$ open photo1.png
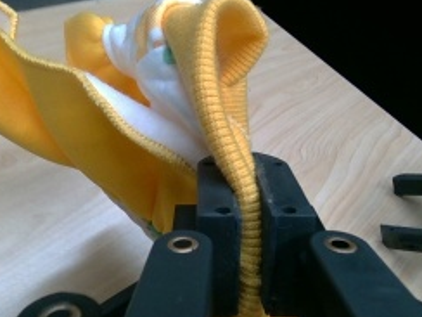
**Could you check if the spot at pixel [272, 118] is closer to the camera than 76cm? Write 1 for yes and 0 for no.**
1

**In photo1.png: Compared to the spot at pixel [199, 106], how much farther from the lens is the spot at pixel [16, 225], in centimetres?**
16.9

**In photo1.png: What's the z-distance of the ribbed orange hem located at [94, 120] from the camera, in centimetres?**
12.0

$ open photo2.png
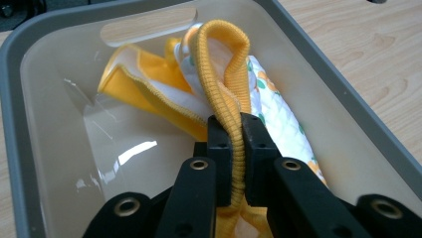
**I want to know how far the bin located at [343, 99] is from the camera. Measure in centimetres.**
14.8

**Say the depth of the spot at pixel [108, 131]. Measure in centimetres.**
20.0

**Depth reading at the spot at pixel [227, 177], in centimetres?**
8.1

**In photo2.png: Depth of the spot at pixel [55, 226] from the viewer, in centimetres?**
10.8

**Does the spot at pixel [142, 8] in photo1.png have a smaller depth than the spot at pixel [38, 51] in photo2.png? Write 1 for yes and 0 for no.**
0

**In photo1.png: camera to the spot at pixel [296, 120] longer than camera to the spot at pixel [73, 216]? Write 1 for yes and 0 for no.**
1

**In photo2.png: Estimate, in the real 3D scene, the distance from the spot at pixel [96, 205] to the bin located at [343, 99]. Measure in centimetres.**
19.7

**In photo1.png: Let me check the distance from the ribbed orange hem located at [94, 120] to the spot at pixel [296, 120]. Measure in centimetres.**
33.9

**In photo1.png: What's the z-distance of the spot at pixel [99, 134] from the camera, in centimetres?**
12.6

